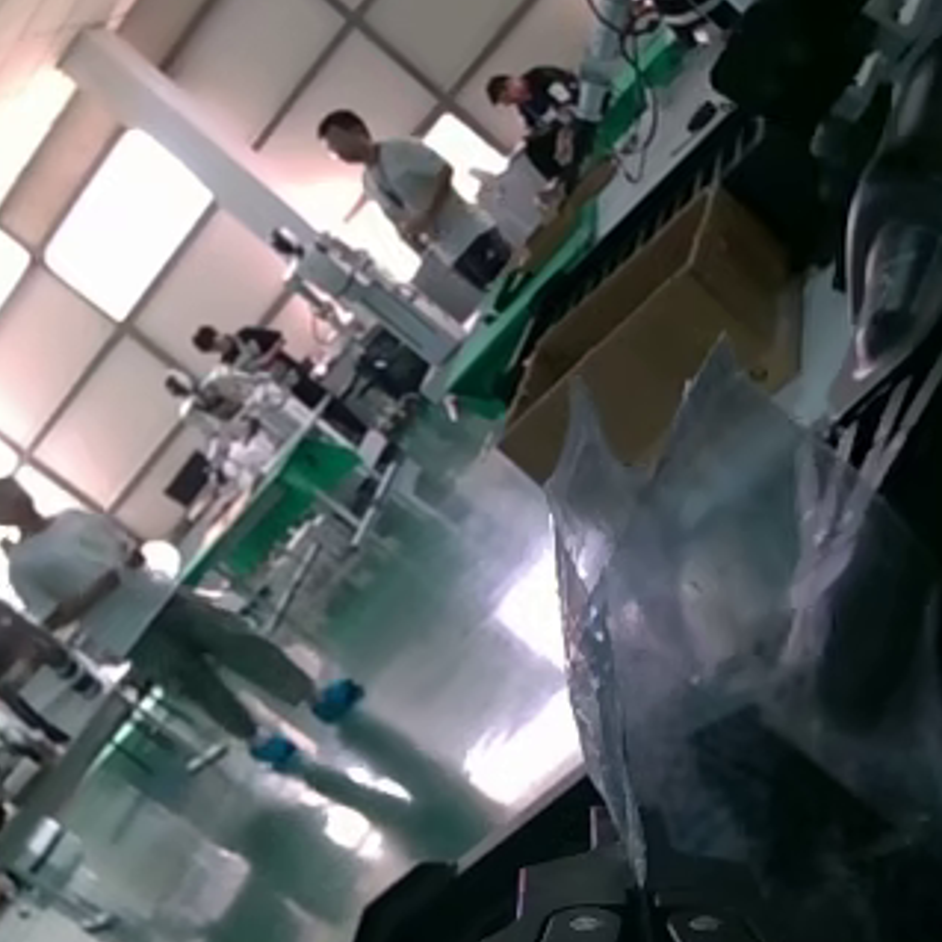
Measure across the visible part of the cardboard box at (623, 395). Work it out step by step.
True size ≈ 37.6 cm
Edge pixels: (532, 478), (782, 253)
Apparent size = √((782 - 532)² + (478 - 253)²) = 336 px
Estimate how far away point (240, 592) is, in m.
6.847
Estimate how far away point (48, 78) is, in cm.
733.8
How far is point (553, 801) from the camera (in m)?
0.629
